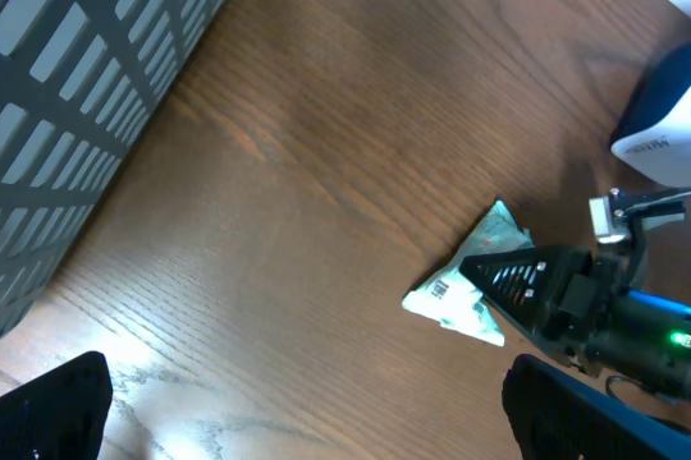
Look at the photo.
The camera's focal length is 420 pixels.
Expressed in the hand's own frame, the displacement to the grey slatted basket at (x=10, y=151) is 4.0 inches to the left, 1.4 inches up and 2.7 inches forward.
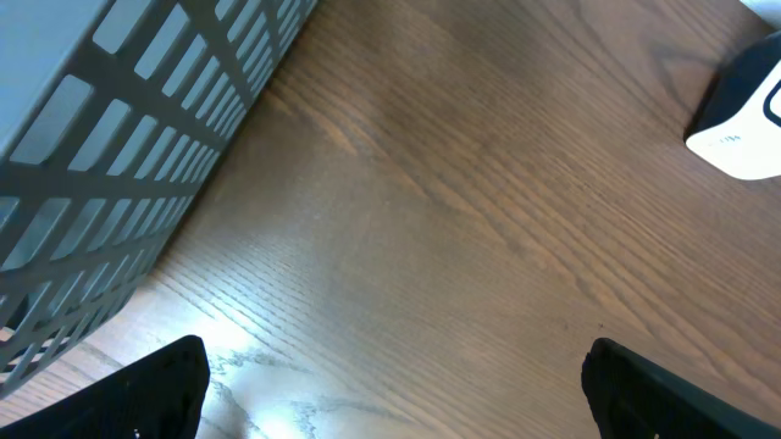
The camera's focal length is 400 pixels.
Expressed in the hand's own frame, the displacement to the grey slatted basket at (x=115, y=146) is 4.0 inches to the left, 1.3 inches up and 2.7 inches forward.
